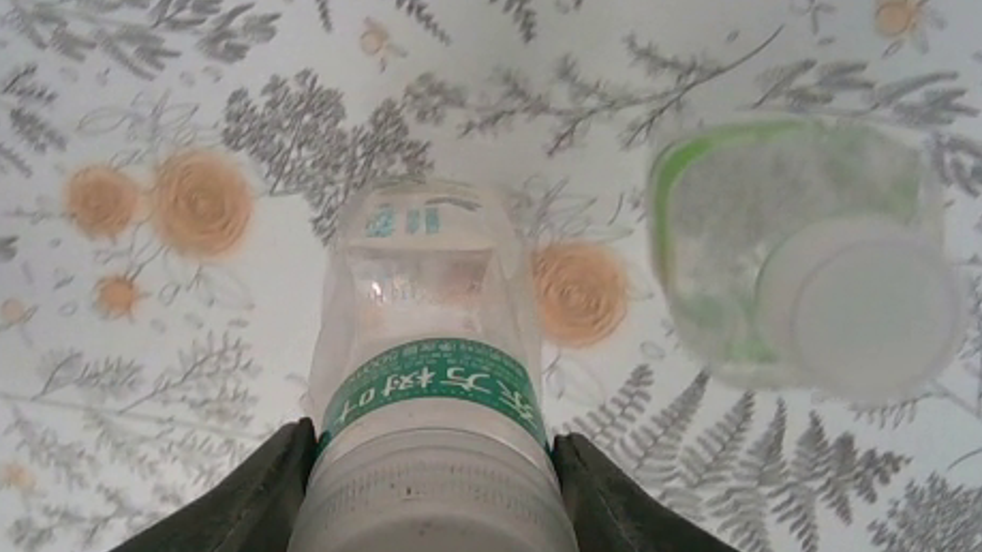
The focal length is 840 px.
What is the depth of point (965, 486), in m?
0.309
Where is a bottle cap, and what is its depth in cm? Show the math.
Location: (858, 296)
Edge pixels: (862, 219), (862, 401)
Size in the image = 401 - 219 = 182 px
Real size ≈ 3.2 cm
Distance from the camera = focal length * real size / size in the image = 840 * 3.2 / 182 = 14.8 cm
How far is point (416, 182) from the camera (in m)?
0.310
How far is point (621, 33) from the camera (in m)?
0.287
